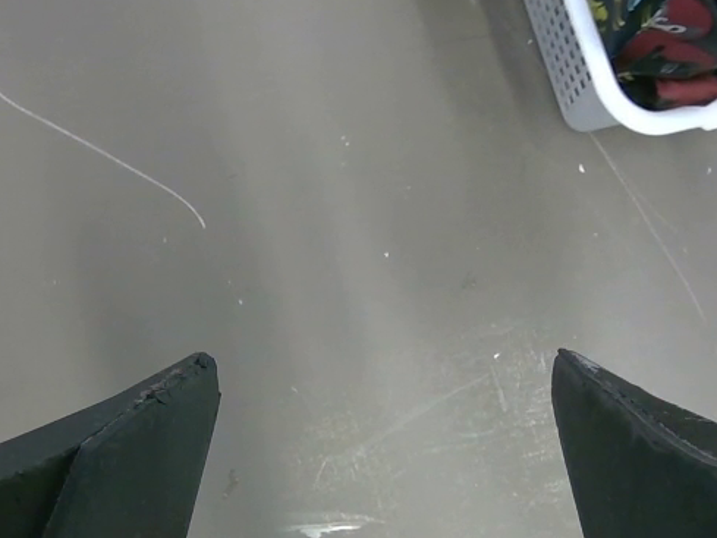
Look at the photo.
Find the distance between the point at [427, 169] and the camera.
1) 41.9 cm
2) 59.7 cm
1) 41.9 cm
depth of the point at [156, 337]
1) 22.7 cm
2) 37.5 cm
2) 37.5 cm
Camera distance of the point at [554, 56]?
1) 27.7 cm
2) 60.7 cm
3) 18.7 cm
4) 41.0 cm
4) 41.0 cm
What's the camera's distance to the point at [307, 365]?
1) 123.3 cm
2) 38.6 cm
3) 21.6 cm
4) 69.0 cm
2) 38.6 cm
Check whether the distance from the camera to the point at [365, 195] is below 30 cm.
1) Yes
2) No
2) No
Estimate, in the real 3D scene, the distance from the point at [406, 216] to the point at [311, 332].
1) 10.7 cm
2) 2.9 cm
3) 6.9 cm
4) 4.5 cm
1) 10.7 cm
